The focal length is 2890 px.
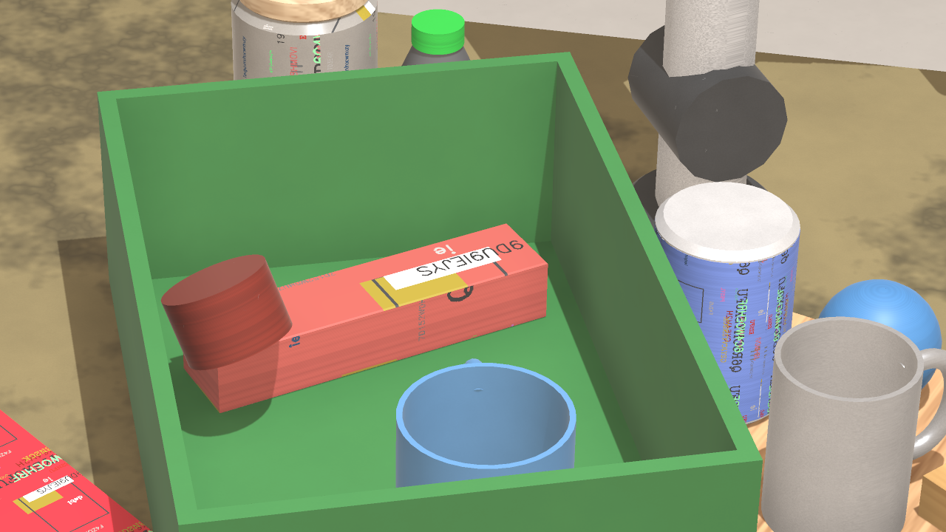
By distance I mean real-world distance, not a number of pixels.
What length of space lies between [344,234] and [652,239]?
0.804 feet

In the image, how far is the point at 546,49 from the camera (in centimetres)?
185.0

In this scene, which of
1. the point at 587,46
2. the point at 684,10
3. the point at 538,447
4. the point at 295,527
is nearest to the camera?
the point at 295,527

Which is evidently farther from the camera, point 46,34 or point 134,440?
point 46,34

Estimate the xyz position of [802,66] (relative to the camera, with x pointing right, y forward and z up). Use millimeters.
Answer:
(209, 1836, 127)

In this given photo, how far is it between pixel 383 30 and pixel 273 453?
46.3 centimetres

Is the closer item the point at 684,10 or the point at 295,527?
the point at 295,527

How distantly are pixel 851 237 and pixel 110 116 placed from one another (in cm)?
43.7

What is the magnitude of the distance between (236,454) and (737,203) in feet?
0.939

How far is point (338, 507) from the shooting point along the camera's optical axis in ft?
4.108

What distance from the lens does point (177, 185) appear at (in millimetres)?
1582

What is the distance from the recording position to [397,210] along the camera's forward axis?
161.9 cm

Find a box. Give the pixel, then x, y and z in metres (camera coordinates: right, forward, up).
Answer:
[389,314], at (-0.044, 1.529, -0.026)

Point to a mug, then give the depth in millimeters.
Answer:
(845, 439), 1382 millimeters

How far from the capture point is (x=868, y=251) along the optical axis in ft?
5.429

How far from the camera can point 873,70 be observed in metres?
1.833

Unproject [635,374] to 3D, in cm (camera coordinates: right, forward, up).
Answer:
(8.3, 147.4, -5.6)

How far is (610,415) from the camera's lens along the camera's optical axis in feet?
4.954

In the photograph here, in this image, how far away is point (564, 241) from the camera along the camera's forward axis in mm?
1615
